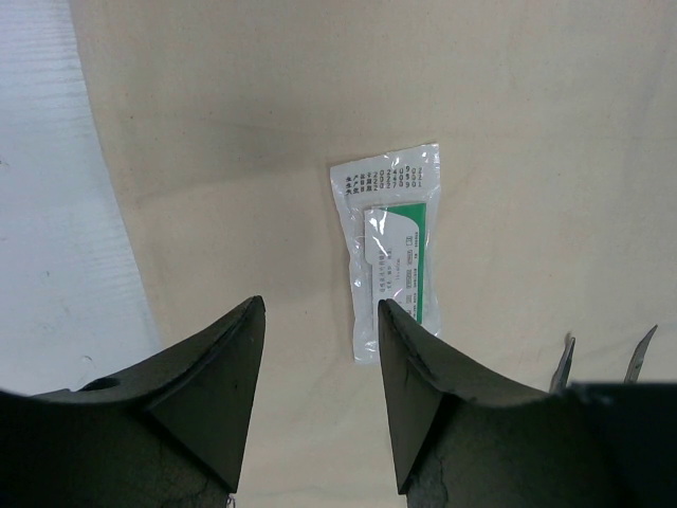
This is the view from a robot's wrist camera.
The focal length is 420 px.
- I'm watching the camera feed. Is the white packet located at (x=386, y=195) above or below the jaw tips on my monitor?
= above
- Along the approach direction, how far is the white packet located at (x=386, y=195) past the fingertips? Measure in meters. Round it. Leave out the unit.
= 0.09
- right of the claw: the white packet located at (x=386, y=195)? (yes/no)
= yes
